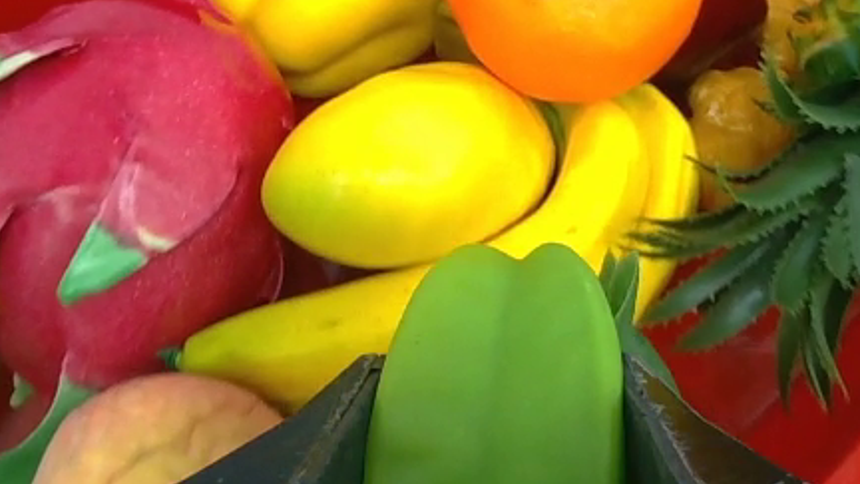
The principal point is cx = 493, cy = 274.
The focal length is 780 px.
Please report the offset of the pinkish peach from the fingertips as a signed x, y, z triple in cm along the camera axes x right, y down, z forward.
[-7.9, 1.7, 1.9]

